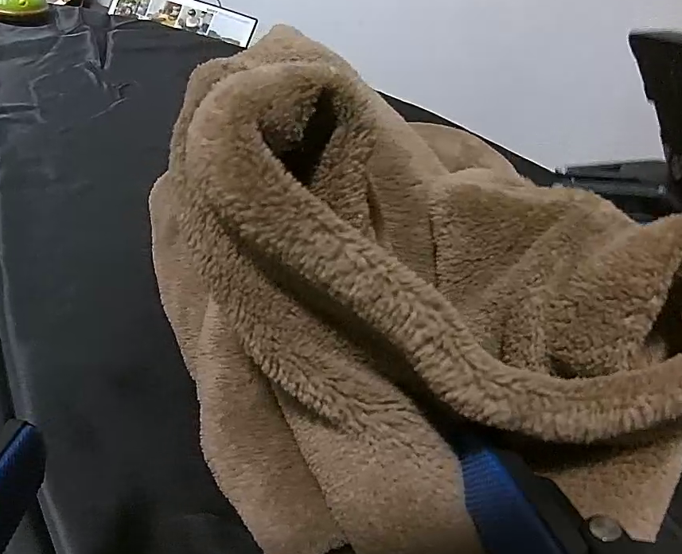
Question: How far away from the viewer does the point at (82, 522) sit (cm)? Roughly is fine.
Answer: 13cm

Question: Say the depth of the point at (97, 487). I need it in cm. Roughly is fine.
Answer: 14cm

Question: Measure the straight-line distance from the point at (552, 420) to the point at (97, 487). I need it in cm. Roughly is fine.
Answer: 14cm

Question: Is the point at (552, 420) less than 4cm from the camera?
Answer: No

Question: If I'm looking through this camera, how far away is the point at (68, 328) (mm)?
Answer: 181mm

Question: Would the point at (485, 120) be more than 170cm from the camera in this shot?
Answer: No

